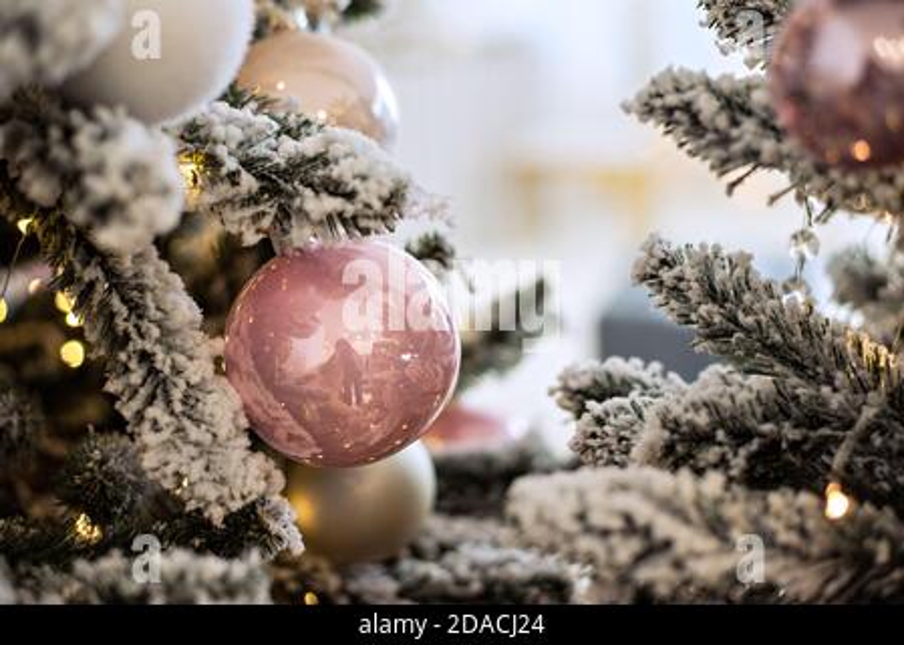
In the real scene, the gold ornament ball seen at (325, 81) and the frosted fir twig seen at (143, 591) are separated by 10.8 inches, point to point.
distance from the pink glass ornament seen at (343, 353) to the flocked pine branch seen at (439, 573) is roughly 8.6 inches
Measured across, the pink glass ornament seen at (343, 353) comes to 3.1 inches.
